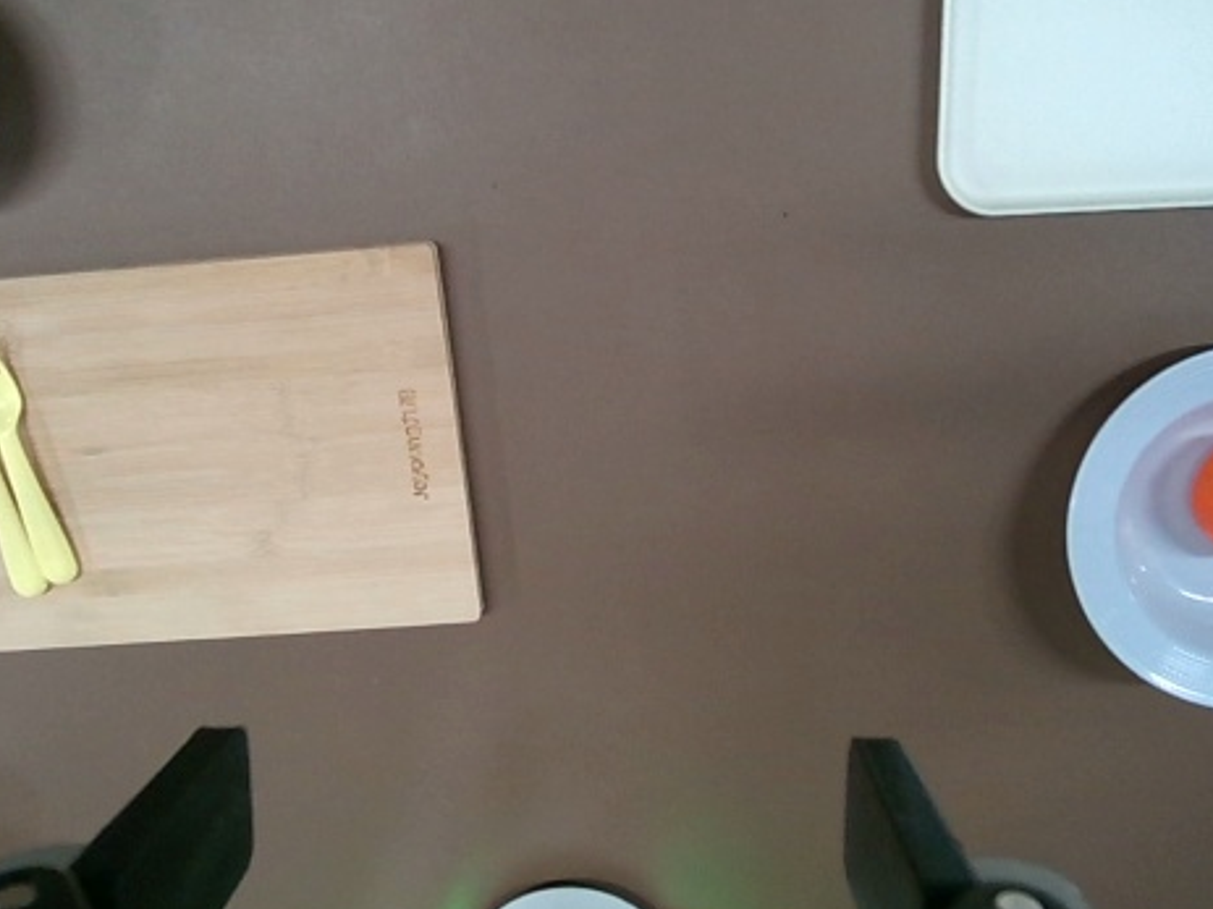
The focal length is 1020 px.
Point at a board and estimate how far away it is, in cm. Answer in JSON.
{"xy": [216, 436], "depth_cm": 61.0}
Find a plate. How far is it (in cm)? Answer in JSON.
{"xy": [1143, 606], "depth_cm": 63.1}
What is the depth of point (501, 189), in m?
0.583
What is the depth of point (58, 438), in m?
0.611
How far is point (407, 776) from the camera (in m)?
0.691
